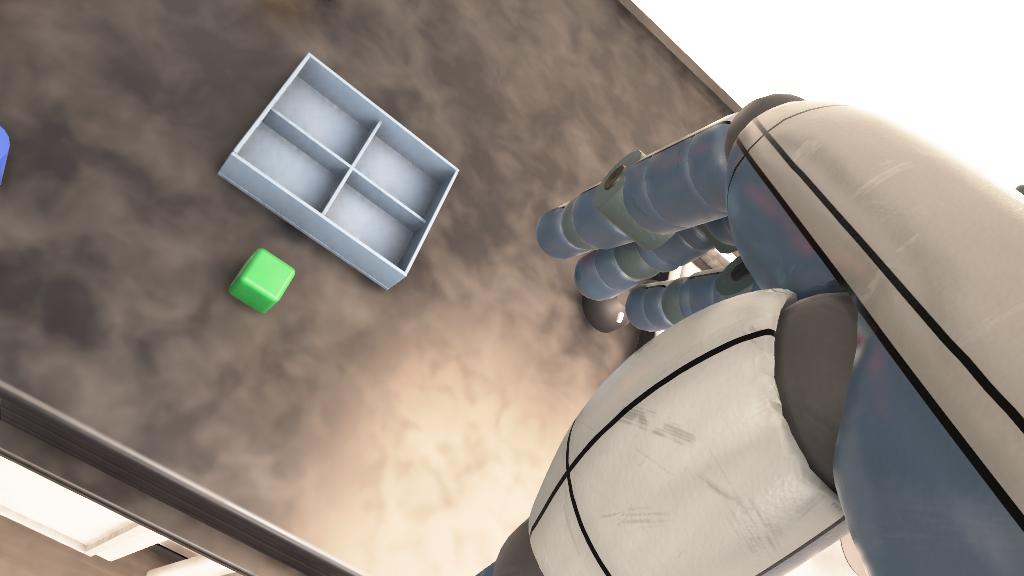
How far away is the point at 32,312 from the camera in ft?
1.50

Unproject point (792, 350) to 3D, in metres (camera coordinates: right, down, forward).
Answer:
(0.029, 0.006, 0.080)

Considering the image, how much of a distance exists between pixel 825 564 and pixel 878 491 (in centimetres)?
83.3

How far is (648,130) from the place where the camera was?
893 mm

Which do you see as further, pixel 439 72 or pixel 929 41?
pixel 929 41

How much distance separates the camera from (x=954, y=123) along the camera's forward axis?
92.7cm

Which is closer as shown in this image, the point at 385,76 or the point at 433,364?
the point at 433,364

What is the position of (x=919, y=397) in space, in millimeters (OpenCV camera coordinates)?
(34, 9, 66)

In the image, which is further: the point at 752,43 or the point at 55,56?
the point at 752,43

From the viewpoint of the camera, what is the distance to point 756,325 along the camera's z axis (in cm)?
8.2

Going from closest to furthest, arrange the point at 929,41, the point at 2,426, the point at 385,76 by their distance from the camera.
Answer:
the point at 2,426 → the point at 385,76 → the point at 929,41

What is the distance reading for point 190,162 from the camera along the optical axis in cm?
54.8

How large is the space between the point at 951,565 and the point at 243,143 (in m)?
0.55

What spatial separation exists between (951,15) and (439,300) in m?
0.64

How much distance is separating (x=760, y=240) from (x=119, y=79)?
549 mm

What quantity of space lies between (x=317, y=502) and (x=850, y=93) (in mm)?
778

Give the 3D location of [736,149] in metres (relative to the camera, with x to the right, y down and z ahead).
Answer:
(0.034, -0.021, 0.118)

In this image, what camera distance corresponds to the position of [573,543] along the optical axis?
0.302 ft

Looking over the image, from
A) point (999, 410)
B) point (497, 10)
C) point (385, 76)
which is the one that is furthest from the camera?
point (497, 10)

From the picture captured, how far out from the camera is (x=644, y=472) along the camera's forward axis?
0.09m

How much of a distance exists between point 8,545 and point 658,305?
4.326ft

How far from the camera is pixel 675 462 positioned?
0.08m

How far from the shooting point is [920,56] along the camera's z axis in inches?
34.50
